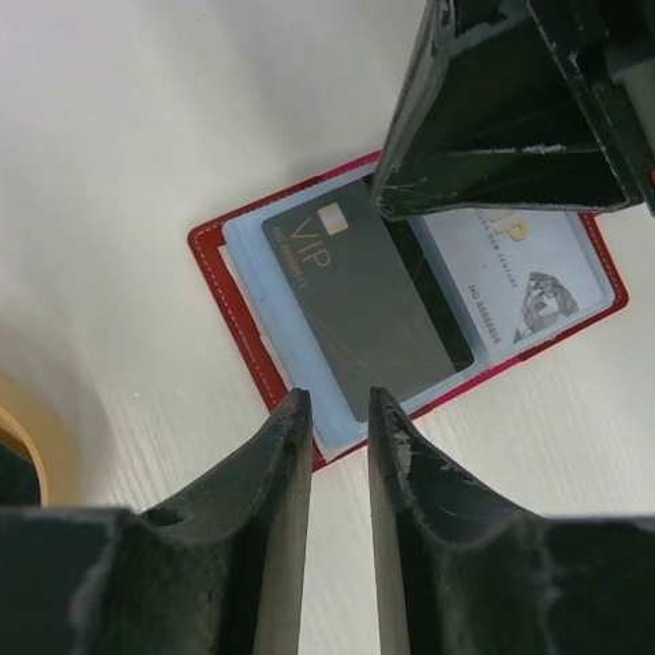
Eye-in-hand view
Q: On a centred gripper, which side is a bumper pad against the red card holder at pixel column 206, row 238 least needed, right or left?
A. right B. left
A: A
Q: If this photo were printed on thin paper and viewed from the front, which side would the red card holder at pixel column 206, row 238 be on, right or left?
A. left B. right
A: A
